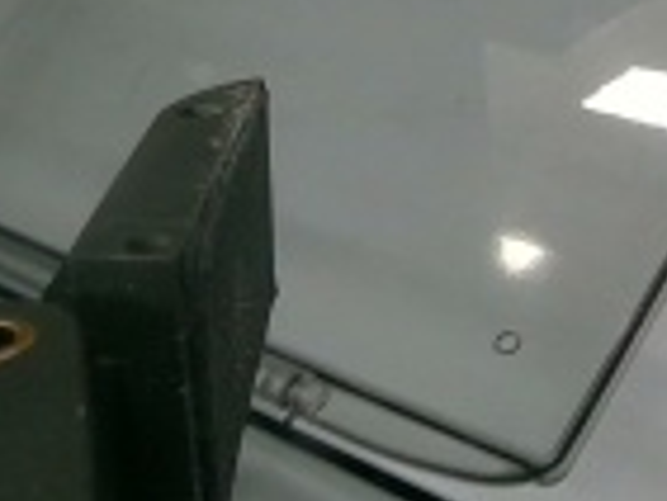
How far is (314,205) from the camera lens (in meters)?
0.189

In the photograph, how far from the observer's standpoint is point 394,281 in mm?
172

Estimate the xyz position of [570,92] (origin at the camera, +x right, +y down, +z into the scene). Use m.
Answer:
(0.042, -0.028, 0.176)

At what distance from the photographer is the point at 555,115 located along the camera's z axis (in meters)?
0.175

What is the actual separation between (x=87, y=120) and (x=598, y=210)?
0.378 ft

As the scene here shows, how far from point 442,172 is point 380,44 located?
0.036 meters

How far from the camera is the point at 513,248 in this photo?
166mm

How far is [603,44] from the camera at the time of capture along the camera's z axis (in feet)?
0.584

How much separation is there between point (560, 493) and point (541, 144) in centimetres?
5.9

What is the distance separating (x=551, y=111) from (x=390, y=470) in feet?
0.286

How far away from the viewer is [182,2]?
0.236 metres

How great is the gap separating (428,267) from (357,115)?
3.9 centimetres

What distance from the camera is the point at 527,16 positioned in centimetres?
18.9

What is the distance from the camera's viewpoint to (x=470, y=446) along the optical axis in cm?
10.9

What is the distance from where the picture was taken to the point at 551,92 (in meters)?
0.178

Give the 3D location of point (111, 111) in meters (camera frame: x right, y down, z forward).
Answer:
(-0.047, -0.030, 0.224)

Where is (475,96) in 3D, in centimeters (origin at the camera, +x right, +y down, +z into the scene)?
(2.6, -2.8, 18.5)
